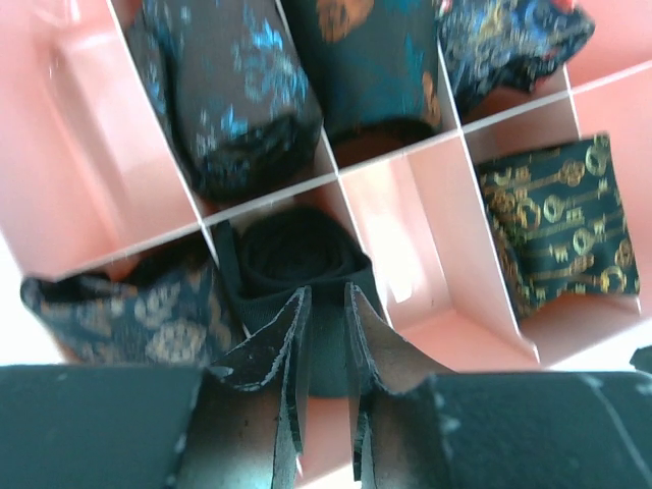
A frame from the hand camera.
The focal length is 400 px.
I'd like the distance from the camera to point (631,326).
Answer:
189 mm
At what distance from the camera does point (112,159) appear?
Answer:
208 mm
Measure how much further back point (137,123) is relative to point (58,267).
Answer:
55 mm
Tell me how far into the scene point (567,188) sits, measured from the camera.
Answer:
162 mm
Point (617,228) is less than 100 mm from camera, true? Reply YES or NO.
Answer:
NO
What is the distance between point (58,267) and point (631,326), measured point to point?
Answer:
253 mm
depth from camera for point (59,16)
Answer:
188 mm
